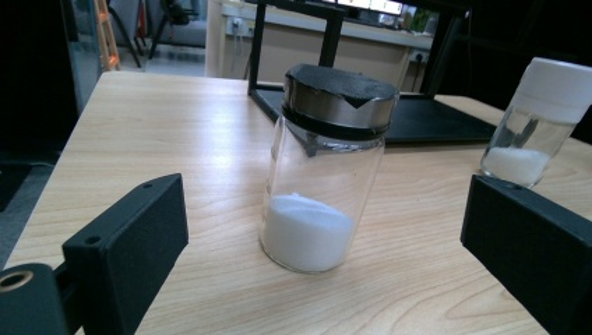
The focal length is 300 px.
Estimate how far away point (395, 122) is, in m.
0.431
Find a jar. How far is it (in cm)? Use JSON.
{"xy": [334, 122], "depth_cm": 13.2}
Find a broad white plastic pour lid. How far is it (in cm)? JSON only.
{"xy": [553, 91], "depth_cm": 27.5}
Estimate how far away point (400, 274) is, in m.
0.187
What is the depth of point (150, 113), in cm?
33.4
